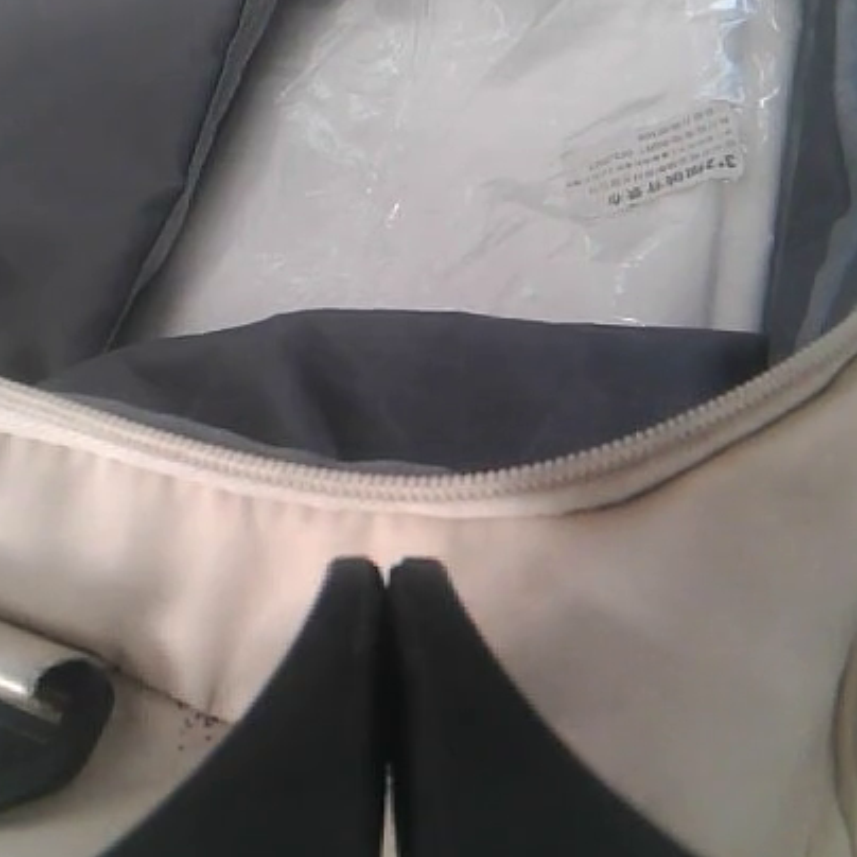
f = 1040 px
- the label @ [692, 149] actual length: 49 millimeters
- the bag @ [92, 605] depth value: 149 millimeters
- lens-to-label @ [692, 149] distance: 299 millimeters
